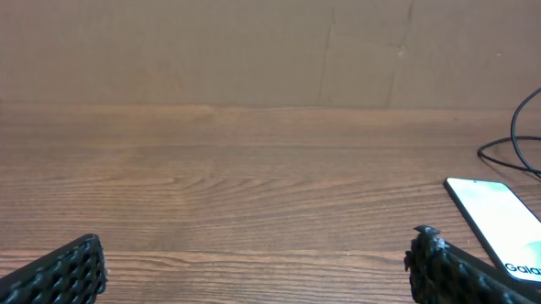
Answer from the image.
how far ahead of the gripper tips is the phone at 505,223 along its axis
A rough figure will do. around 0.19 meters
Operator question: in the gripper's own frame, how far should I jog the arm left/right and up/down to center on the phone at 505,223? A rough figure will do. 0.29 meters to the right, then 0.15 meters down
